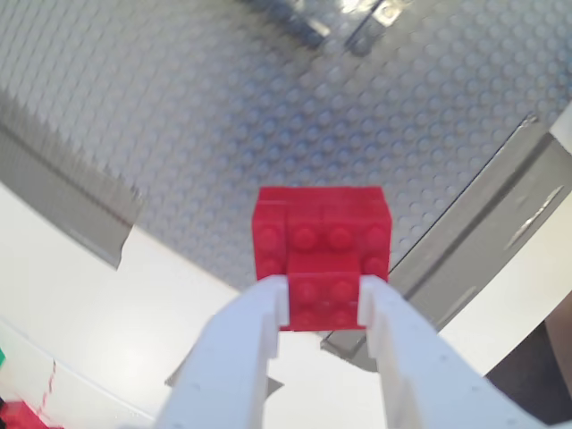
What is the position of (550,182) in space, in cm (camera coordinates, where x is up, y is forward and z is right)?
(0.6, 21.1, 11.4)

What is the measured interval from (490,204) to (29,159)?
23.1cm

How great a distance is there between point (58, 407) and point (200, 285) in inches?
7.73

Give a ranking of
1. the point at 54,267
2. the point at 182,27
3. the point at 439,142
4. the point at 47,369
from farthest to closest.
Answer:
the point at 47,369, the point at 54,267, the point at 439,142, the point at 182,27

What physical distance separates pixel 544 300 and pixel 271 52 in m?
0.20

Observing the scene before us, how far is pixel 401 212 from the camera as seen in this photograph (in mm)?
218

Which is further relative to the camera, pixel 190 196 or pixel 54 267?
pixel 54 267

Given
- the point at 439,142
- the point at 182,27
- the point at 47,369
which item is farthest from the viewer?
the point at 47,369

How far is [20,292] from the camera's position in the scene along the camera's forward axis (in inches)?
9.76

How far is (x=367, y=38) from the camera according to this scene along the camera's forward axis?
0.574 ft

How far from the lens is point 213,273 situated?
0.763ft

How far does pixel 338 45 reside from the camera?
0.19 m

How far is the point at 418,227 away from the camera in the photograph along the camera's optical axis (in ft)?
0.72

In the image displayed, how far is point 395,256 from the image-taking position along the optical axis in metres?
0.23

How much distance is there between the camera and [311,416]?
28.1cm

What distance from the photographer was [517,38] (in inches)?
7.14

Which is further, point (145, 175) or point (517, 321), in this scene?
point (517, 321)

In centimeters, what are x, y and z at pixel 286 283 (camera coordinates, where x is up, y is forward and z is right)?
(-2.0, 11.2, -0.6)

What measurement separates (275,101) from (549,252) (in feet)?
0.52

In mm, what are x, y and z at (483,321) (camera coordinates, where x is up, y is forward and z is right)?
(-69, 247, 93)

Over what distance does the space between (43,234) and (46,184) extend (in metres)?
0.03

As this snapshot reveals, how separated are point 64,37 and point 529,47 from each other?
0.21 m

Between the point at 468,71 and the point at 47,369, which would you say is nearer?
the point at 468,71
